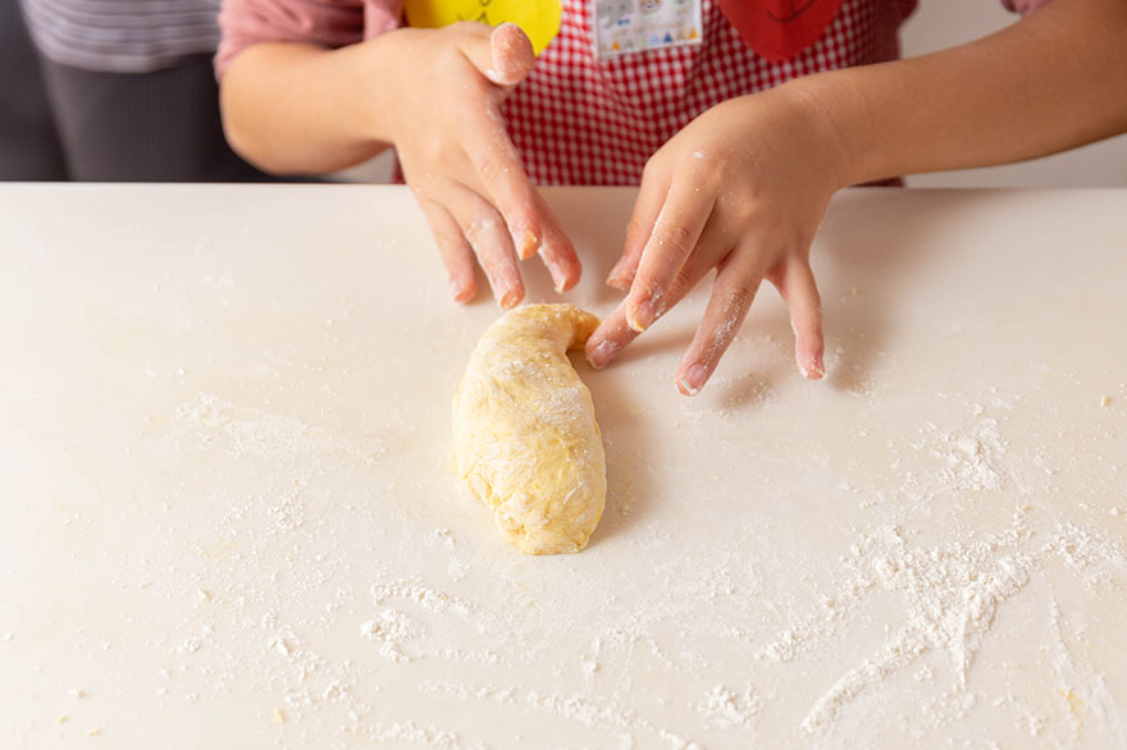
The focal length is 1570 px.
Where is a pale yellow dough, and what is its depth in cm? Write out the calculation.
Location: (533, 430)
Edges: (520, 307), (543, 553)
Apparent span = √((543 − 520)² + (553 − 307)²) = 247 px
Real span ≈ 11.0 cm
Depth = focal length × real span / apparent span = 1570 × 11.0 / 247 = 69.9 cm
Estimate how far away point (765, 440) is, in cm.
72.0
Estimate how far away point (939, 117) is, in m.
0.842
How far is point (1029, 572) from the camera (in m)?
0.660
